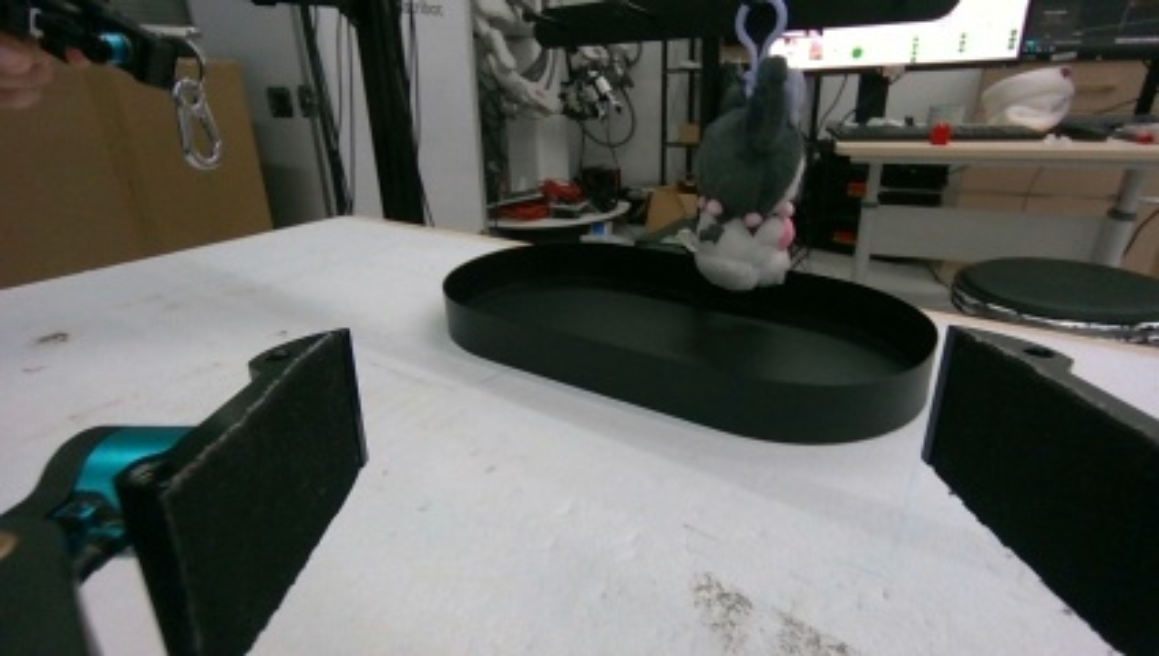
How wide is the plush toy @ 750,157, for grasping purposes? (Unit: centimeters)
about 5.5 cm

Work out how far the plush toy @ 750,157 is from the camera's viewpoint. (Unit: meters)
about 0.316 m

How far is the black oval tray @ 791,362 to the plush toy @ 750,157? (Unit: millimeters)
about 114 mm

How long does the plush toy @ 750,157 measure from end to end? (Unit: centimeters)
about 11.2 cm

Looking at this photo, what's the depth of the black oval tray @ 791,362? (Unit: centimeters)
about 33.0 cm

